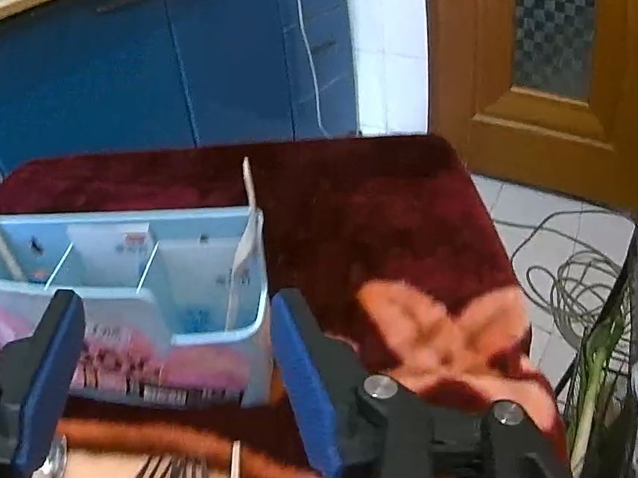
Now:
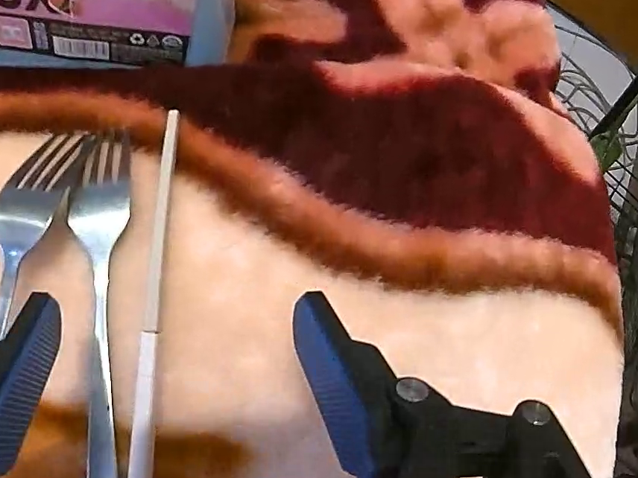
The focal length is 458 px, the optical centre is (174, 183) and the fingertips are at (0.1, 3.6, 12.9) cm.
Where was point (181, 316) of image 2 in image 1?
out of view
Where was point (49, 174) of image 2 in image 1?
out of view
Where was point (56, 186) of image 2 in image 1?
out of view
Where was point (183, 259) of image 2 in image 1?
out of view
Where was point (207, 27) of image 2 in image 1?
[257, 382]
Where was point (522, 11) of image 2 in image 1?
[495, 300]
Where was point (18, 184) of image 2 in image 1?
out of view
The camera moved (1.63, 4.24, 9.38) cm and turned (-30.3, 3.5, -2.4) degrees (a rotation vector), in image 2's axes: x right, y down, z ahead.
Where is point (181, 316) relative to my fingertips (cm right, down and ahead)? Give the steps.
In image 1: out of view, so can't triangulate
Depth ≈ 14.6 cm
Right of the camera ≈ 0.2 cm
Down from the camera ≈ 4.4 cm
Offset = (right, down, depth) − fingertips = (0.2, 4.4, 14.6) − (0.1, 3.6, 12.9) = (0.1, 0.8, 1.7) cm
Between the fingers? maybe
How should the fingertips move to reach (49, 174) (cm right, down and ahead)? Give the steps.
In image 1: out of view, so can't triangulate
Depth ≈ 16.7 cm
Right of the camera = (x − centre x) × depth / focal length = (49 − 174) × 16.7 / 458 = -4.6 cm
Down from the camera = (y − centre y) × depth / focal length = (174 − 183) × 16.7 / 458 = -0.3 cm
Offset = (right, down, depth) − fingertips = (-4.6, -0.3, 16.7) − (0.1, 3.6, 12.9) = (-4.7, -3.9, 3.8) cm
Between the fingers? no
